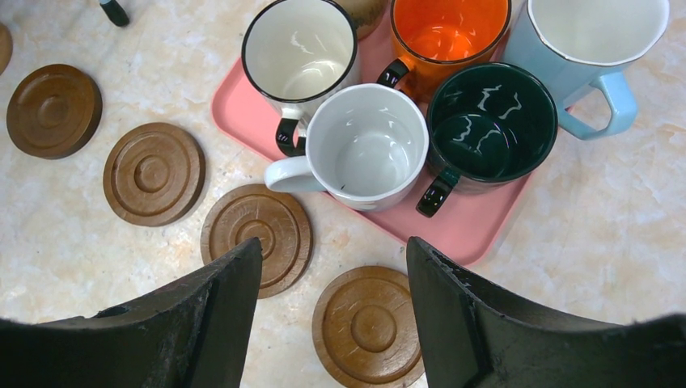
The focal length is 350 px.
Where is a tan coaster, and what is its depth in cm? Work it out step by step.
Position in the image: (153, 177)
Opposite edges: (154, 123), (154, 225)
Size in pixels = 225 - 123 = 102 px
Real size ≈ 10.8 cm
Distance = focal length * real size / size in pixels = 350 * 10.8 / 102 = 37.1 cm
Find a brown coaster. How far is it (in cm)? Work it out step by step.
Position in the image: (256, 212)
Opposite edges: (213, 207), (306, 266)
Size in pixels = sqrt((306 - 213)^2 + (266 - 207)^2) = 110 px
Real size ≈ 11.0 cm
Distance = focal length * real size / size in pixels = 350 * 11.0 / 110 = 35.0 cm
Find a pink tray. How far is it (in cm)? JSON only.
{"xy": [463, 228], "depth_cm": 31.7}
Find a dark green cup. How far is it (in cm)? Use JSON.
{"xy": [492, 119], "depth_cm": 31.1}
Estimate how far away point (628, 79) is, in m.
0.320
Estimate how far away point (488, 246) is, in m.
0.304
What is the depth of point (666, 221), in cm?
29.8
